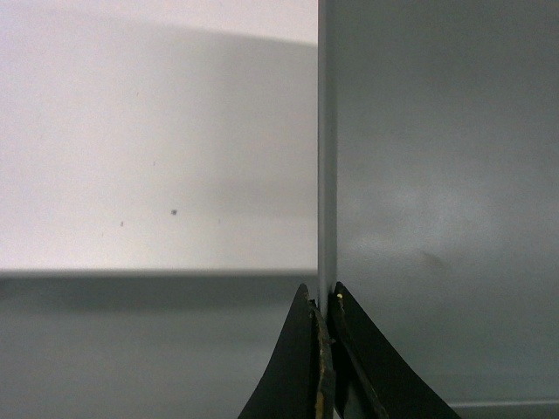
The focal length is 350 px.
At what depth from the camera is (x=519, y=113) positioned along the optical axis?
127mm

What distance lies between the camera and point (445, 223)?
4.57 inches

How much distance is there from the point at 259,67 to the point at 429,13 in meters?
0.164

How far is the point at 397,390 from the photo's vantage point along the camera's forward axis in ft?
0.207

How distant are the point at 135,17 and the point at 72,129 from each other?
0.340ft

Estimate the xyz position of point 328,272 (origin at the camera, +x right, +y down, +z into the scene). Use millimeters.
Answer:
(11, 16, 100)

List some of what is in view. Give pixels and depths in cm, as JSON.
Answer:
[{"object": "counter", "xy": [131, 157], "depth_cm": 23.5}]

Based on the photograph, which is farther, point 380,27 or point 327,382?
point 380,27

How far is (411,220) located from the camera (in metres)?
0.114

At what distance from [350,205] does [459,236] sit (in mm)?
38

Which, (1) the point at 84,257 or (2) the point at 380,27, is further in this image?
(1) the point at 84,257

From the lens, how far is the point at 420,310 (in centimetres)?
10.9

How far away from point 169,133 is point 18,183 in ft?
0.329

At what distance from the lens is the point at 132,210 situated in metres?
0.231

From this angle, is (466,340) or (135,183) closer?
(466,340)

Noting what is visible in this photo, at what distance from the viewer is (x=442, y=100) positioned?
121 mm

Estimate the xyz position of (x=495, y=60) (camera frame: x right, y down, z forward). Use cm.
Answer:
(7.5, -5.7, 12.6)

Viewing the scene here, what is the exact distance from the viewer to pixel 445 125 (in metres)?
0.120
